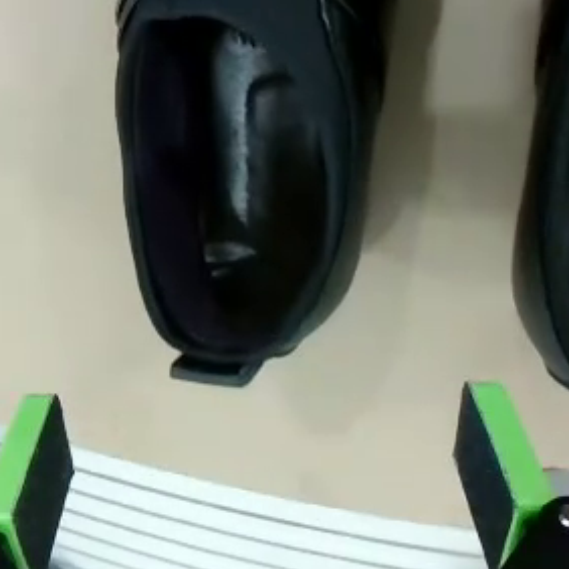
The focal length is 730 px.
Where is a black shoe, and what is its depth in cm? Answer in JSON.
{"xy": [255, 1], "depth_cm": 16.3}
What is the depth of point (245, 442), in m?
0.344
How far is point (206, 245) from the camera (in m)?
0.221
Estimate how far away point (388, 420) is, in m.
0.313
